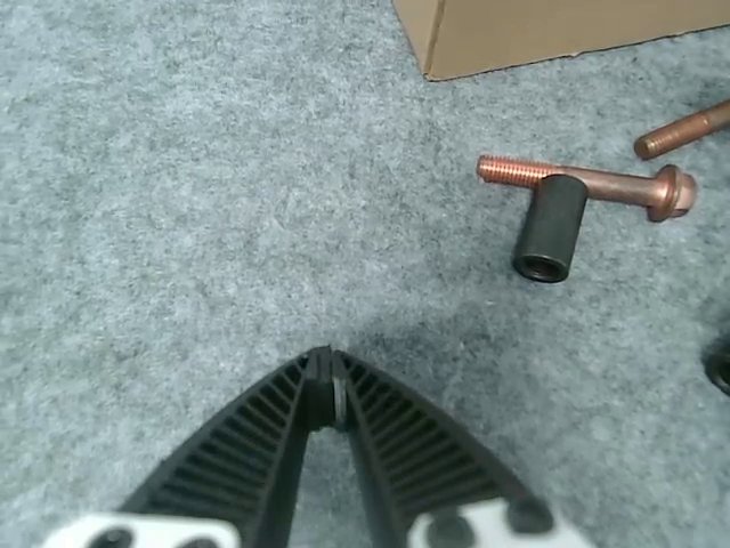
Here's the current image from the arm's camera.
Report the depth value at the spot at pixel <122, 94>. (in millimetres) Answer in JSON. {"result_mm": 175}
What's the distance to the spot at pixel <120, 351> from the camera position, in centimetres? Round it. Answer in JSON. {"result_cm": 15}
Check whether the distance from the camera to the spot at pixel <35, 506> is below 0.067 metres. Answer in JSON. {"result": false}
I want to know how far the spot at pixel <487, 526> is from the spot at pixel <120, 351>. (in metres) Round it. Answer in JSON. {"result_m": 0.11}
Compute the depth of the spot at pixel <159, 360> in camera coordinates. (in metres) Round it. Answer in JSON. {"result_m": 0.15}
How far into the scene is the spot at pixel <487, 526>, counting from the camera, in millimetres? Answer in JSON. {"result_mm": 75}
